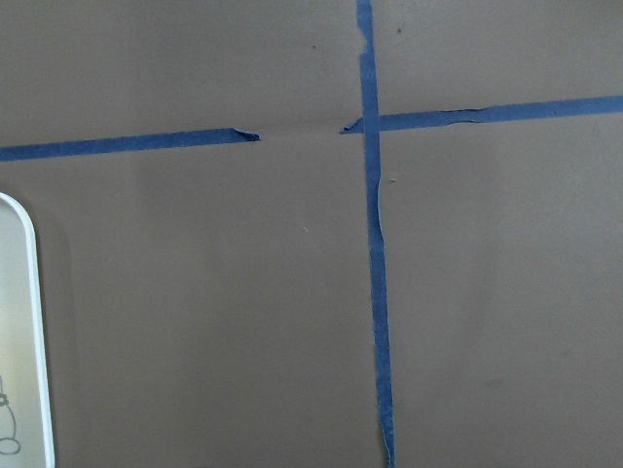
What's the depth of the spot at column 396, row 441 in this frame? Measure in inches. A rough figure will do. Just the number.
12
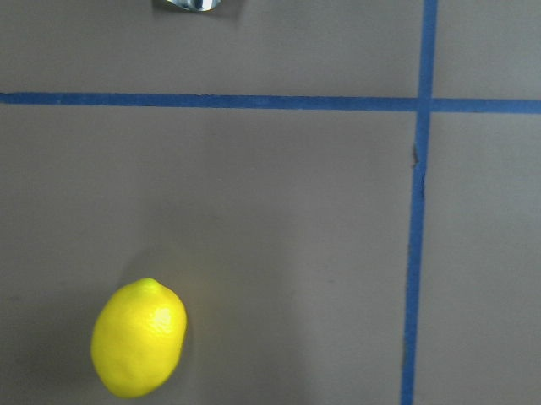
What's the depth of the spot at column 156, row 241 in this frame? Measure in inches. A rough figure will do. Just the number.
13
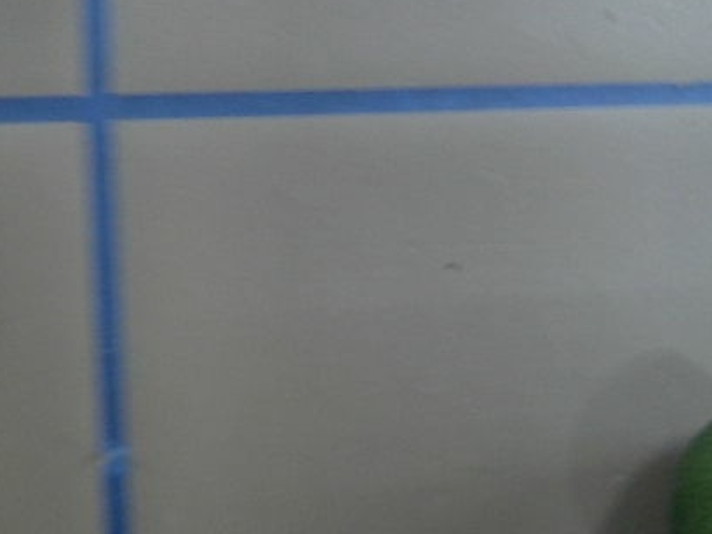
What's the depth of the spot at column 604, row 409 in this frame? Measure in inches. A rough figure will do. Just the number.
13
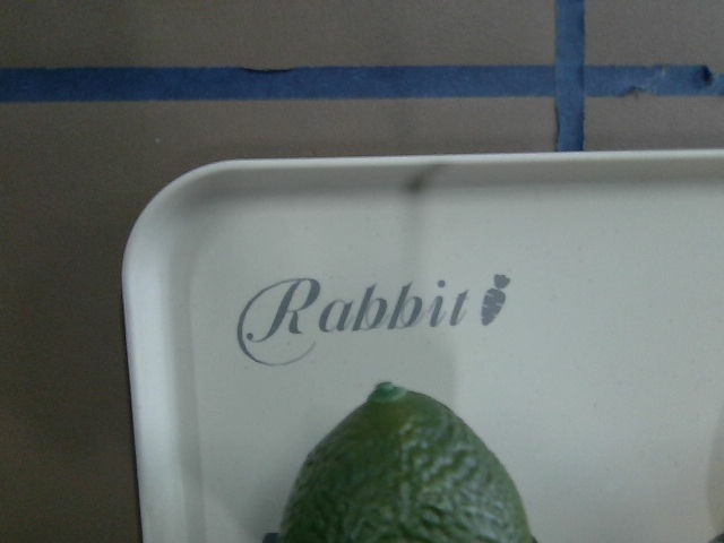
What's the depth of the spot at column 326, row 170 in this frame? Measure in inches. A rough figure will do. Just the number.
6
